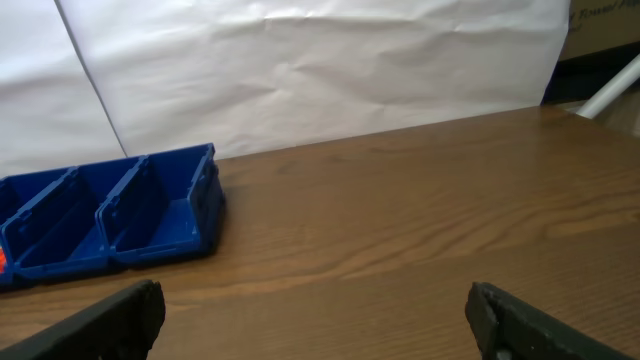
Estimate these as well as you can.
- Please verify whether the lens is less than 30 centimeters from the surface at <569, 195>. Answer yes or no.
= No.
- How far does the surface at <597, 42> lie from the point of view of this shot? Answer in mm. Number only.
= 730
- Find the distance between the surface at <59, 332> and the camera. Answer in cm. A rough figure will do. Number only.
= 7
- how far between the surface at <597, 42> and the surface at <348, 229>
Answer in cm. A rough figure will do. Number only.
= 78
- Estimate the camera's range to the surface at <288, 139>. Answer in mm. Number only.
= 597
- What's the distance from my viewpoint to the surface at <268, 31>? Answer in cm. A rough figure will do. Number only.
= 51
